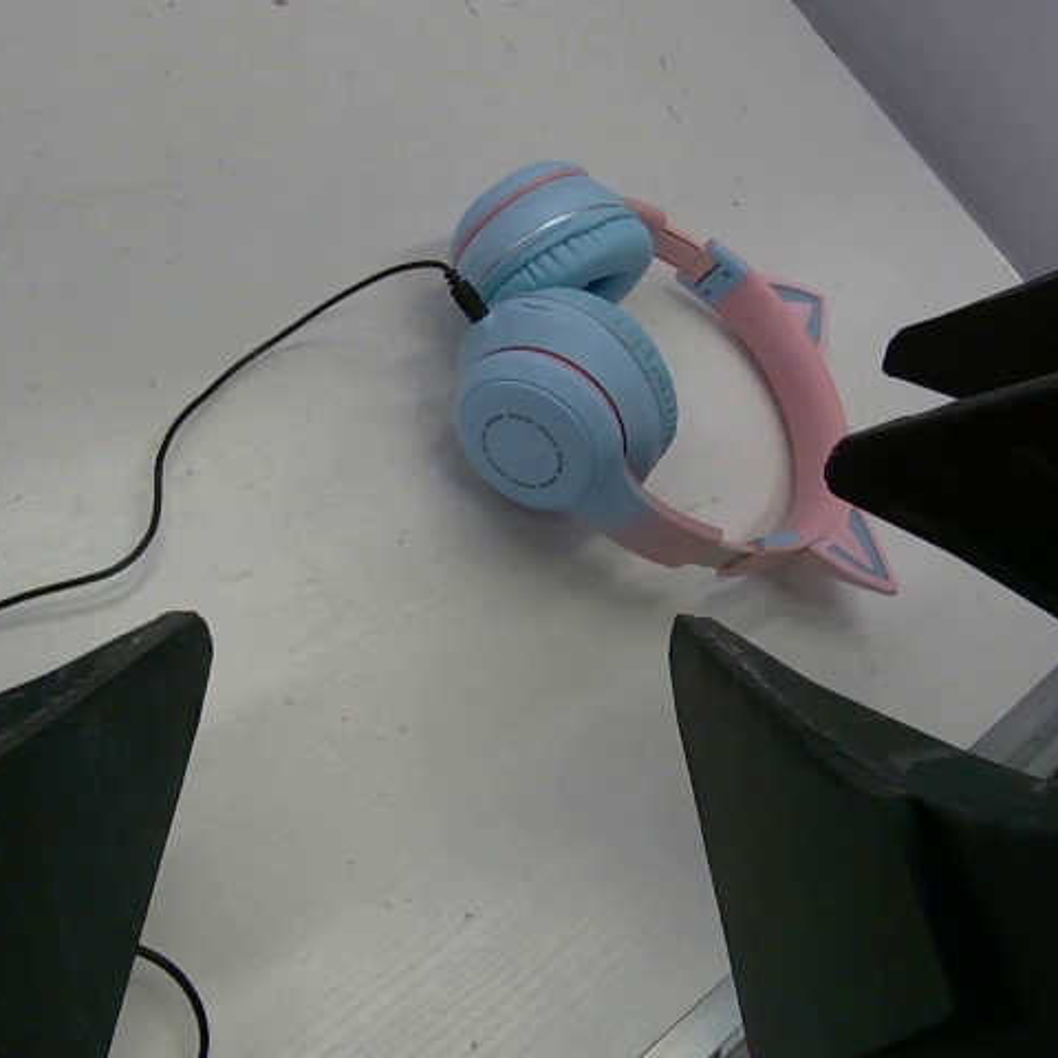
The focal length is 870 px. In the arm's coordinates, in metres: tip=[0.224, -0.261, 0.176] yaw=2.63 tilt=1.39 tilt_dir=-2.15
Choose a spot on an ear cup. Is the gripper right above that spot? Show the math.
Ear cup: at (543, 230)
Going straight down, the gripper lands at: (275, 805)
Error right in the image ≈ 0.065 m
Error up in the image ≈ 0.204 m
Image right, in the arm's axes = (cos(yaw), sin(yaw)) = (cos(2.63), sin(2.63)) = (-0.872, 0.490)
Image up, in the arm's axes = (-sin(yaw), cos(yaw)) = (-0.490, -0.872)
Move = error right * image right + error up * image up = 0.065 * (-0.872, 0.490) + 0.204 * (-0.490, -0.872) = (-0.157, -0.146) m
Goal = tip + move = (0.224, -0.261) + (-0.157, -0.146) = (0.067, -0.407) m
Length of the move = sqrt((-0.157)^2 + (-0.146)^2) = 0.214 m
Lined up (within 0.02 m)? 0.214 >= 0.02, so no
